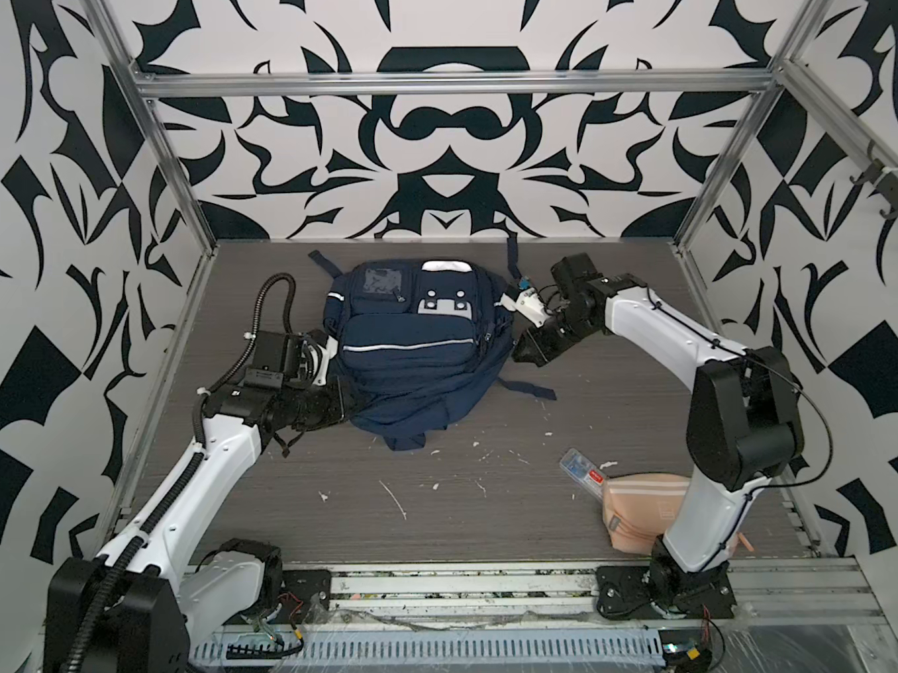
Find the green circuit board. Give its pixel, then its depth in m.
(687, 654), 0.716 m
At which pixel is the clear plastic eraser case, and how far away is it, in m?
(569, 464), 0.875 m
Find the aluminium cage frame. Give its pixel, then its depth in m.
(776, 81), 0.935 m
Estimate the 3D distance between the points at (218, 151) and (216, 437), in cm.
76.0
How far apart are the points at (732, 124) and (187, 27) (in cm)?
108.2
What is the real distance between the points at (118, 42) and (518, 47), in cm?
71.8
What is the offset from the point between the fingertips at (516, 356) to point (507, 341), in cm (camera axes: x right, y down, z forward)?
-2.0, -3.0, -2.1
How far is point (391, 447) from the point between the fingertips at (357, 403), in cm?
9.0
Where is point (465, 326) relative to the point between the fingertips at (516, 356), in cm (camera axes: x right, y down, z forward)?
-9.3, -5.3, 3.1
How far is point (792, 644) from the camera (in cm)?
71.6
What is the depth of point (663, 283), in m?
1.193
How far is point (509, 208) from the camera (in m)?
1.229
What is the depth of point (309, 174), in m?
1.143
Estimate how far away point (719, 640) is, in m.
0.706
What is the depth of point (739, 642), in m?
0.717
